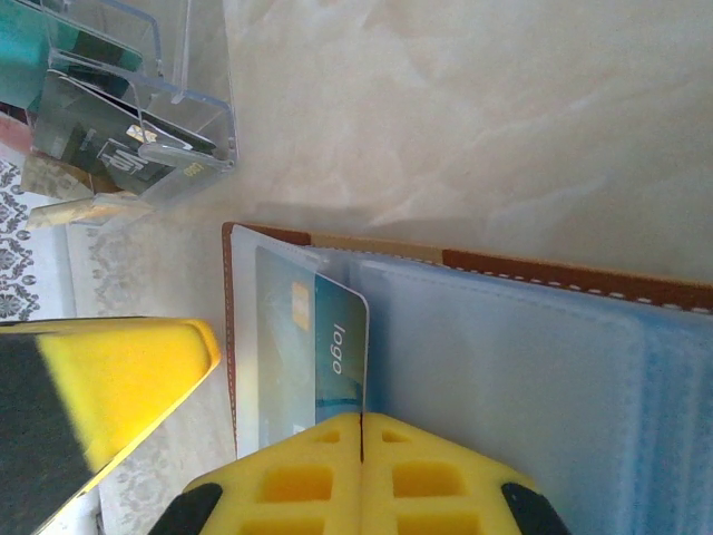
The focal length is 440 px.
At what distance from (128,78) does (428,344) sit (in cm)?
12.7

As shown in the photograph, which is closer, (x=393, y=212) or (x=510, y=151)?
(x=510, y=151)

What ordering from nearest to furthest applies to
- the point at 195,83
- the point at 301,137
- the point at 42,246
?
1. the point at 301,137
2. the point at 195,83
3. the point at 42,246

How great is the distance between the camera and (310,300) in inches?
4.29

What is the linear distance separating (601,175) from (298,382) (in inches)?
3.46

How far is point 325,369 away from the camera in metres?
0.105

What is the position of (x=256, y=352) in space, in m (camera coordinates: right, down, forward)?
(-0.033, 0.027, 0.146)

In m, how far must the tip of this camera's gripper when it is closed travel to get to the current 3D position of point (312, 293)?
0.035

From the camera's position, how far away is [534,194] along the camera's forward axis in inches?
2.88

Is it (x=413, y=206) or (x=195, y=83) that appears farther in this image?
(x=195, y=83)

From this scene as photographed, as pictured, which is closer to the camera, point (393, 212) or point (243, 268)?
point (393, 212)

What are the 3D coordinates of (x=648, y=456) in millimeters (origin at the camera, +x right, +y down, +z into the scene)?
(37, 23, 55)

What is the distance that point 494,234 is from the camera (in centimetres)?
8.0

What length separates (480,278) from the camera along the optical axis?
2.95 inches

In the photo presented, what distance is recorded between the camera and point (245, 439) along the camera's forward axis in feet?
0.539

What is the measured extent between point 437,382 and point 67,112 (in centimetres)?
15.7

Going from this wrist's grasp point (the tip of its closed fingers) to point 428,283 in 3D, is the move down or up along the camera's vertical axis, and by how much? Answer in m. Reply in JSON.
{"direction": "up", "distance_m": 0.033}

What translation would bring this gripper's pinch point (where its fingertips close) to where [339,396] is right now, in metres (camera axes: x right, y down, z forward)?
(-0.005, -0.007, 0.007)

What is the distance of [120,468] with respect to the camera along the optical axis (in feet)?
1.355

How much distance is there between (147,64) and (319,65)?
72mm

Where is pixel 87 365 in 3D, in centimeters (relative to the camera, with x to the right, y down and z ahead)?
(-6.5, 2.2, 10.5)

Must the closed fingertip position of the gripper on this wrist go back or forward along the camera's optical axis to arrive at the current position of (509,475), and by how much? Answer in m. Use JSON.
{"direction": "back", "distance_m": 0.028}

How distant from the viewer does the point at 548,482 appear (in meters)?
0.065

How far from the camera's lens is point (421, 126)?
0.090m

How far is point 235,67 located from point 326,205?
70 mm

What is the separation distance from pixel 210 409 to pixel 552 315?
7.19 inches

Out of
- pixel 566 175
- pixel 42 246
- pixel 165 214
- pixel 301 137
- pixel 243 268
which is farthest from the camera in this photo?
pixel 42 246
